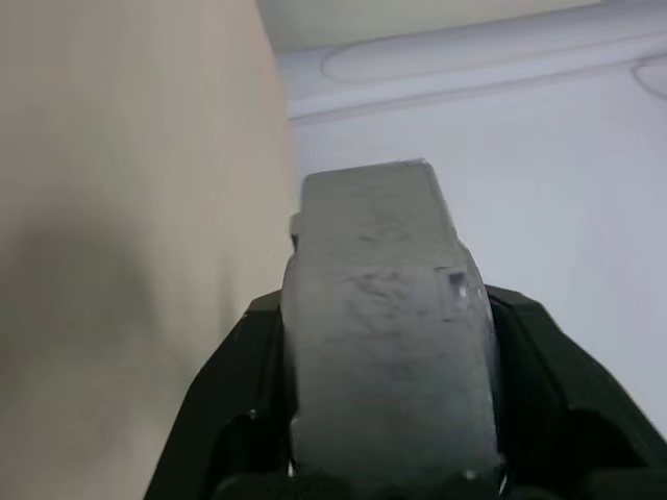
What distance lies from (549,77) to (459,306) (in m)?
1.021

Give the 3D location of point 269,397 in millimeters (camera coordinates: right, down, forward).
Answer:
(-10, 22, 62)

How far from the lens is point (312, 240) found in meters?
0.078

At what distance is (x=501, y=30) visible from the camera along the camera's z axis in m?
0.923

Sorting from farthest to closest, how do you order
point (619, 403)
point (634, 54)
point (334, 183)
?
point (634, 54), point (334, 183), point (619, 403)

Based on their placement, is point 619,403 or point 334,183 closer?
point 619,403

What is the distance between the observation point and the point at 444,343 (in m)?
0.064

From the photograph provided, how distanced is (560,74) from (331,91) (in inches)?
19.82

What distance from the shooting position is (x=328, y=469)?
0.209ft

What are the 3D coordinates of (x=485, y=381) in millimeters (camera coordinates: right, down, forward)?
(23, 20, 63)

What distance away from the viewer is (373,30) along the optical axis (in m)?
0.951

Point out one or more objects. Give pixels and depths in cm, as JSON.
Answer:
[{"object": "grey housing", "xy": [386, 333], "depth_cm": 6.5}]

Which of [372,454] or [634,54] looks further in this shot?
[634,54]

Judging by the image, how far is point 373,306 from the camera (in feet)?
0.219

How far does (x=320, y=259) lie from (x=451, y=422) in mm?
34

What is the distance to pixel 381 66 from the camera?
0.940 metres

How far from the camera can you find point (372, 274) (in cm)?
6.9

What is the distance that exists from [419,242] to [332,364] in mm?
27
